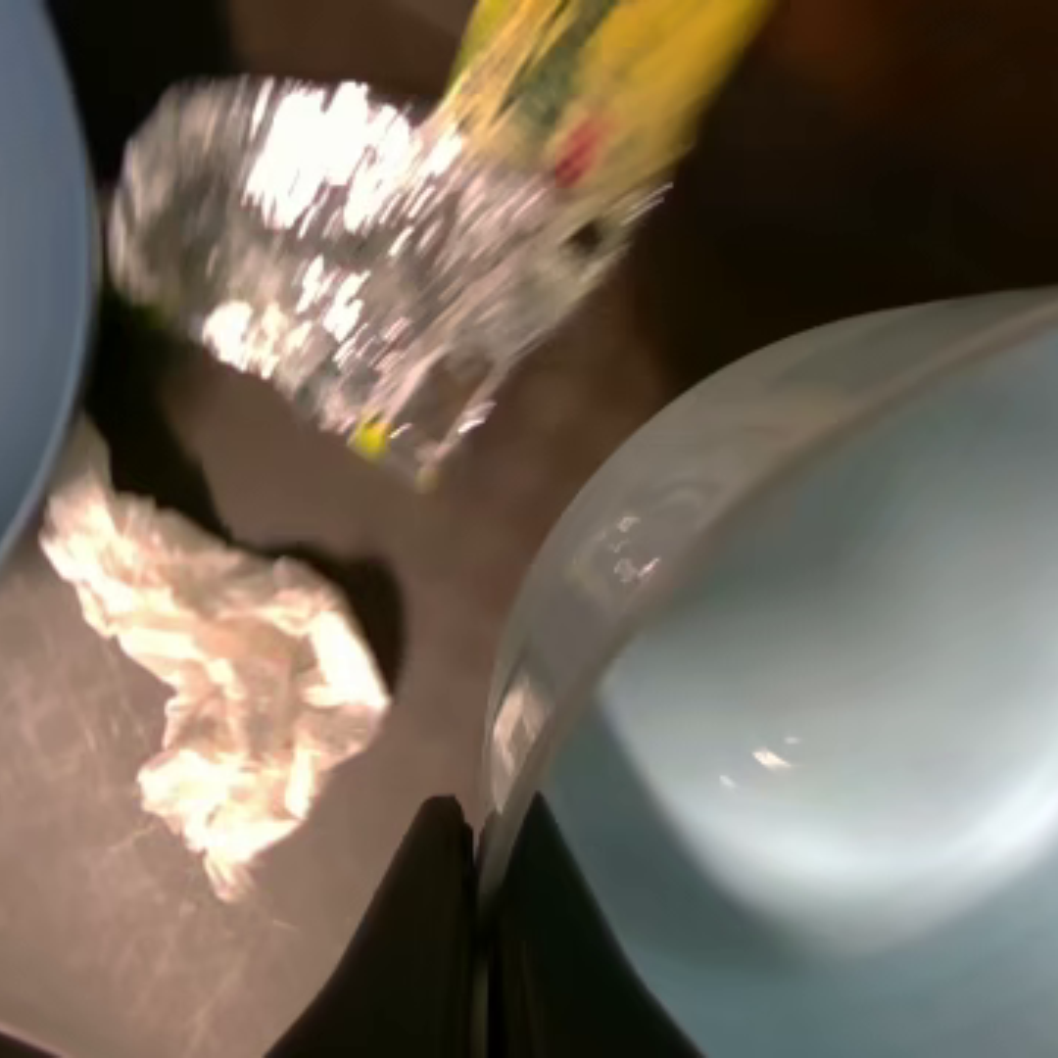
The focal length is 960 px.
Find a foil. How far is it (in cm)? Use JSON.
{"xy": [365, 263], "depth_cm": 20.3}
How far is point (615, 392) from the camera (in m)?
0.219
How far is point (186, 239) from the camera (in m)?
0.207
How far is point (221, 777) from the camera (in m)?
0.198
